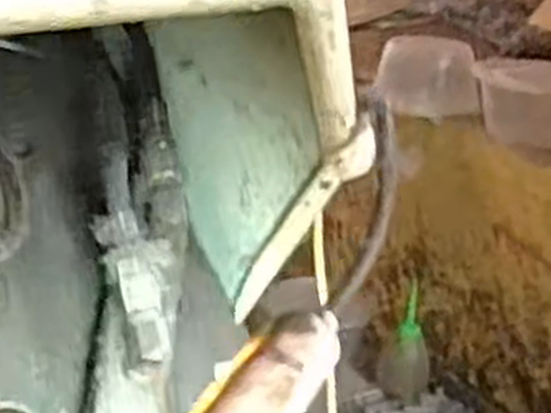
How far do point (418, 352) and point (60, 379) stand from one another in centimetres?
92.9

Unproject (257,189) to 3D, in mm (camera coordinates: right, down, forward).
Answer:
(-10, -9, 564)

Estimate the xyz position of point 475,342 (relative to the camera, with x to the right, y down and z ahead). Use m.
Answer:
(0.251, 0.170, 1.338)

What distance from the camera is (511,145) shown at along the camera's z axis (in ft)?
3.959

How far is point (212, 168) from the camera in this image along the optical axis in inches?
23.59

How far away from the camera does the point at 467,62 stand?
4.336 ft

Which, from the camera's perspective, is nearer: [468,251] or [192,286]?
[192,286]

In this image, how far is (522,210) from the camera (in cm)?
120.2

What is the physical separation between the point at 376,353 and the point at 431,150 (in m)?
0.336

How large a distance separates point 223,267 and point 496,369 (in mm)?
771

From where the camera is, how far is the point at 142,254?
0.475 meters

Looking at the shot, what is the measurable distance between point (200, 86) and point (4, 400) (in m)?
0.201

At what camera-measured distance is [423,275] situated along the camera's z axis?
1392 mm

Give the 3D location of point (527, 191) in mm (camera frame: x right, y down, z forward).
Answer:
(280, -17, 1186)

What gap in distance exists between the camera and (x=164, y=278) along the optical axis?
484 mm

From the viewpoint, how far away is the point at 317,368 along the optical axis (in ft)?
1.028

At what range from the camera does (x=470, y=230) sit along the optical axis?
129.6cm

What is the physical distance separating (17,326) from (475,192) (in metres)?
0.842

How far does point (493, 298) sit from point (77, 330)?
844 mm
